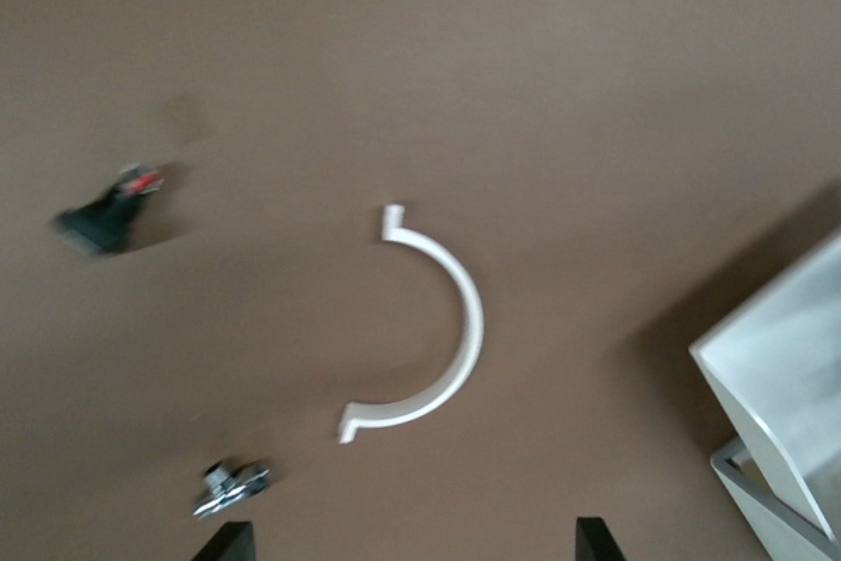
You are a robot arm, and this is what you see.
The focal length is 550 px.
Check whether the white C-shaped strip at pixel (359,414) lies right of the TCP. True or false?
false
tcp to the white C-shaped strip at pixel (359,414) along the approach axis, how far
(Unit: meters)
Approximately 0.279 meters.
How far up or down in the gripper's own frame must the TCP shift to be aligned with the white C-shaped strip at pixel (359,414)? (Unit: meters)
Down by 0.035 meters.
